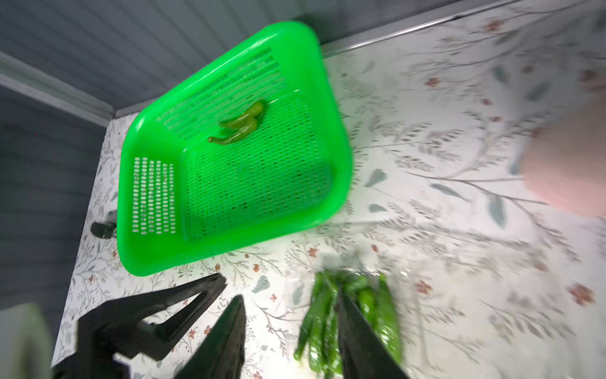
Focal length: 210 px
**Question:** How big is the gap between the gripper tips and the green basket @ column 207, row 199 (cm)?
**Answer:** Roughly 35.2 cm.

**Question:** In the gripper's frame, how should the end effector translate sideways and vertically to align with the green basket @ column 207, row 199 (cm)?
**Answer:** 16.7 cm left / 11.5 cm down.

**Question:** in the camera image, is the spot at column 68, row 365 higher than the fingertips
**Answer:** No.

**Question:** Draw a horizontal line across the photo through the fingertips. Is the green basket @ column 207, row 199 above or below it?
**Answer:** Above.

